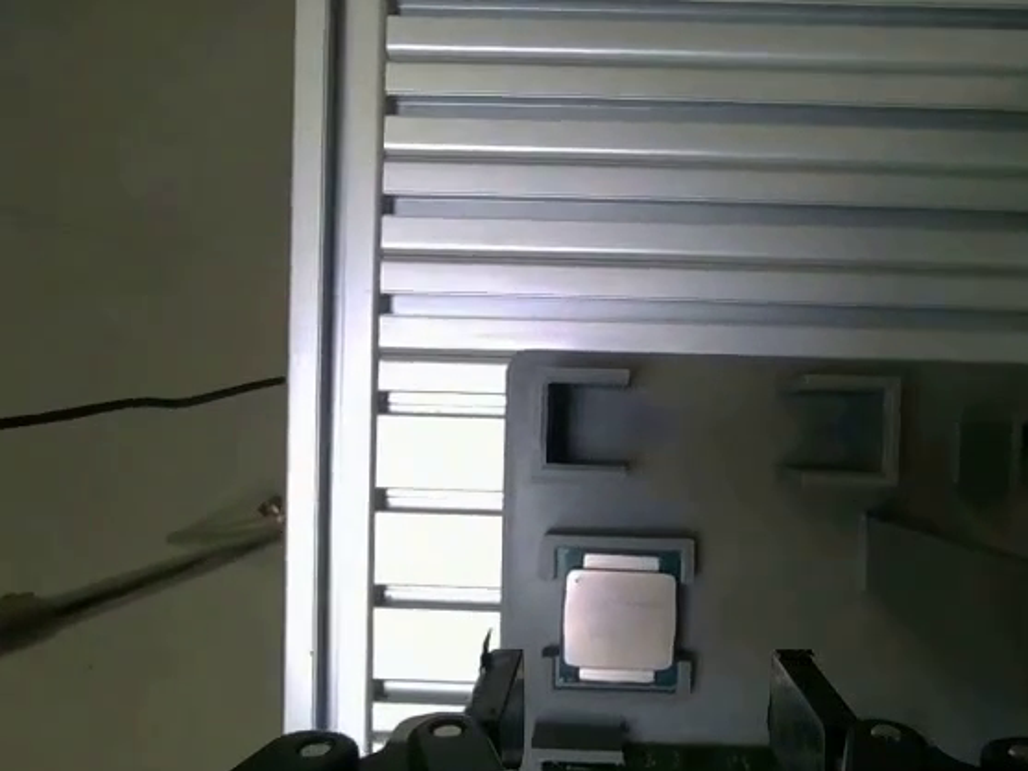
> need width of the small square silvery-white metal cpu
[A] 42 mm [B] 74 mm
[A] 42 mm
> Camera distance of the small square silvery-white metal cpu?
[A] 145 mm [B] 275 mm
[B] 275 mm
